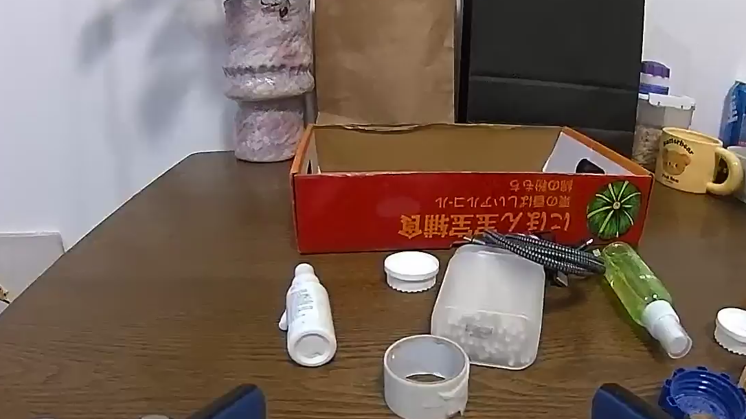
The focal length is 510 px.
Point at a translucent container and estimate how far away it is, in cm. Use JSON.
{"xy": [492, 309], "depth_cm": 28.8}
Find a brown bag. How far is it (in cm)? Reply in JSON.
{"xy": [385, 51], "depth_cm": 68.7}
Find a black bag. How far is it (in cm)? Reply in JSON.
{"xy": [554, 38], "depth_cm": 64.6}
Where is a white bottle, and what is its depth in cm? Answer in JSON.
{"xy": [310, 316], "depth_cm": 28.9}
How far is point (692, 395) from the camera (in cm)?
24.9
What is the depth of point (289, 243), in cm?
44.7
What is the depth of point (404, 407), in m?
0.25
